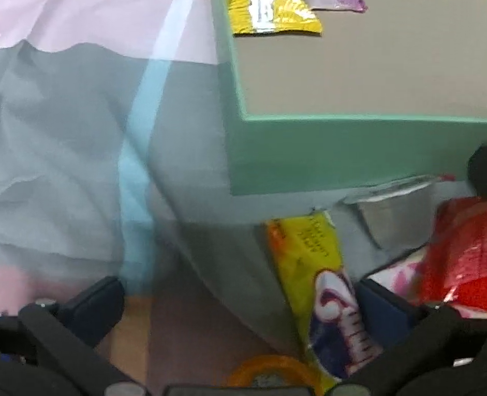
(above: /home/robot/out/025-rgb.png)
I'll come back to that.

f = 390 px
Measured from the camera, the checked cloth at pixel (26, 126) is 18.8 centimeters away.
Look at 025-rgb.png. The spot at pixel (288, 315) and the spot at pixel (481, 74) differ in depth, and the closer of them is the spot at pixel (288, 315).
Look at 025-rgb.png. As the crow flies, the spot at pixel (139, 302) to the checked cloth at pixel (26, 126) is 11.8 centimeters.
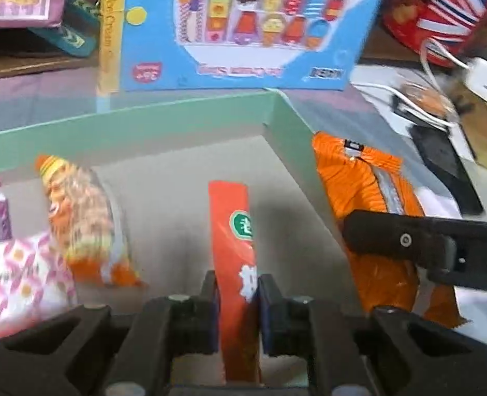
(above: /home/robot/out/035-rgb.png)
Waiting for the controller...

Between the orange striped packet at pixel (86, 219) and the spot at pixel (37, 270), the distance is 5.6 centimeters.
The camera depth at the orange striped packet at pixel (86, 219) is 22.1 centimeters.
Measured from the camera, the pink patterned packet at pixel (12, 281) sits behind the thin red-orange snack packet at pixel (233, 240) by 7.8 centimeters.
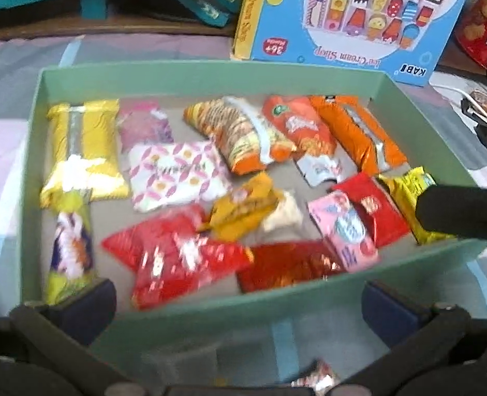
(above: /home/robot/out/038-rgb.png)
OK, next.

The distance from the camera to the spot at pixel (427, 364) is 6.7 centimeters.
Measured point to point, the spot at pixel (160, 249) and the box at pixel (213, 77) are 19.8 centimeters apart.
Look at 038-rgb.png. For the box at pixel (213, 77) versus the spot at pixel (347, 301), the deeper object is the box at pixel (213, 77).
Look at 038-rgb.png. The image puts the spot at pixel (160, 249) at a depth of 23.7 centimeters.
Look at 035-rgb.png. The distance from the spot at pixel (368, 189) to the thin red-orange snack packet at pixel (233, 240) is 7.8 centimeters.
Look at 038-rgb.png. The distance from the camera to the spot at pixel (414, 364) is 6.7 centimeters.
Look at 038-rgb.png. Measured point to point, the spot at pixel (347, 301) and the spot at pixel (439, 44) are 46.3 centimeters apart.
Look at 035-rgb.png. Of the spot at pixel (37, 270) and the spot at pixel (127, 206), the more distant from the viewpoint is the spot at pixel (127, 206).
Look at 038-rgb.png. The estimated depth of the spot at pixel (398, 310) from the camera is 10.9 centimeters.
